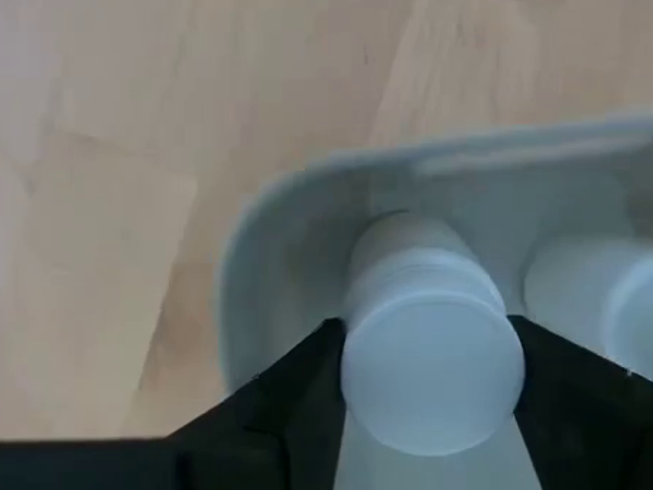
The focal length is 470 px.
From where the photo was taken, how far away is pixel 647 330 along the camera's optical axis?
0.306ft

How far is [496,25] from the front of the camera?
0.482 ft

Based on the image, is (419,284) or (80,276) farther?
(80,276)

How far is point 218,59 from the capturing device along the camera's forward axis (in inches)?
5.75

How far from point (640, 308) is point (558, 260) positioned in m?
0.04

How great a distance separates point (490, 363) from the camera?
0.262 feet

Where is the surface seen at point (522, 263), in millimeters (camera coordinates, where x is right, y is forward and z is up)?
(68, 156, -6)

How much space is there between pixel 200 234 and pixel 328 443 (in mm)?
89

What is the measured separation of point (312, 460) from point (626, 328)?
0.08 m

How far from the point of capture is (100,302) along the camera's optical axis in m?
0.15

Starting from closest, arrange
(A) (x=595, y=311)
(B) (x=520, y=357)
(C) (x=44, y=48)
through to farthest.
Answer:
(B) (x=520, y=357) < (A) (x=595, y=311) < (C) (x=44, y=48)

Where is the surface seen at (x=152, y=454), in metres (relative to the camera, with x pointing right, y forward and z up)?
(-0.013, 0.037, -0.016)

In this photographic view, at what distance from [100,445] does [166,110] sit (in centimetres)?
12.7

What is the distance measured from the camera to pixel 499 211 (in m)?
0.15

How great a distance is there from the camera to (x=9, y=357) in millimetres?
155

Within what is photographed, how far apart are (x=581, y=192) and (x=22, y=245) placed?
18.0cm

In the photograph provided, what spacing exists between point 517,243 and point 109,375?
0.14 meters

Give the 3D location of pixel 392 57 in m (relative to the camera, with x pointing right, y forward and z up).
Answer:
(0.021, 0.147, 0.060)

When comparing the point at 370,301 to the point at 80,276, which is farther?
the point at 80,276

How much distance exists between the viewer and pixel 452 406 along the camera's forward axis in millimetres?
82

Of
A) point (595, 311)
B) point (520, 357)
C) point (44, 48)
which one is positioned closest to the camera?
point (520, 357)

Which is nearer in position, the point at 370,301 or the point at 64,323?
the point at 370,301

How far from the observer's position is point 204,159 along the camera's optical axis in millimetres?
149
